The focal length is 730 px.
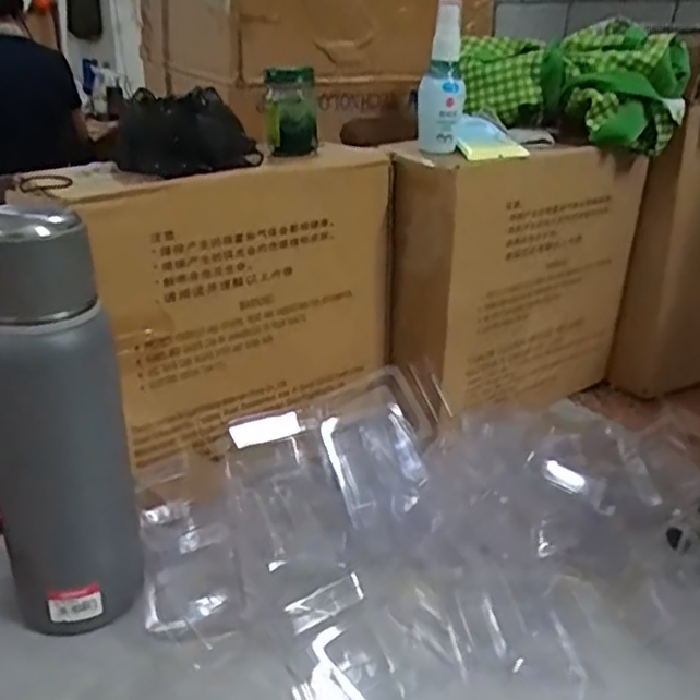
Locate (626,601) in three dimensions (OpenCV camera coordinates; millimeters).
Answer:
(197, 179, 517)

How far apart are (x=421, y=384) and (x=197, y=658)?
1.037 feet

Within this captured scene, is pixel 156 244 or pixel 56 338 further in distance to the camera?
pixel 156 244

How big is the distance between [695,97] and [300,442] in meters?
0.505

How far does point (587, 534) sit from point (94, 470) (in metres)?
0.374

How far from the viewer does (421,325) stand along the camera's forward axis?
0.664 m

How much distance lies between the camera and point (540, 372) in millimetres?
761

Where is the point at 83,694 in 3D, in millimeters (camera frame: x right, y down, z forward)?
(-164, 211, 446)

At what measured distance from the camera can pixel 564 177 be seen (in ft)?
2.186

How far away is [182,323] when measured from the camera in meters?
0.553

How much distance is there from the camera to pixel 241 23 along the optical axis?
737 mm

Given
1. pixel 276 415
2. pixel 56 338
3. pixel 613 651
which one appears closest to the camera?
pixel 56 338

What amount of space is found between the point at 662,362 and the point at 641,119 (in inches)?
11.14

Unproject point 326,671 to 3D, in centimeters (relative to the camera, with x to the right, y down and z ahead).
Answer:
(-1.5, 20.4, 46.0)

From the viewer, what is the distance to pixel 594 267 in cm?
75.1

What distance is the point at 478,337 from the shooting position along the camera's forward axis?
0.680 m

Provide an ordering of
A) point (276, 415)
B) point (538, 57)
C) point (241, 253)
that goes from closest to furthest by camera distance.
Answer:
point (241, 253)
point (276, 415)
point (538, 57)

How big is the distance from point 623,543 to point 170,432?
0.363 meters

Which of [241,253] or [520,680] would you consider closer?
[520,680]

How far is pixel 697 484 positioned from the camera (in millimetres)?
620

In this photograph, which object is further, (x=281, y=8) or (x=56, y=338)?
(x=281, y=8)

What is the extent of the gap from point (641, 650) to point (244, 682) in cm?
26.0

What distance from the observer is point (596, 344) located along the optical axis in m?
0.807
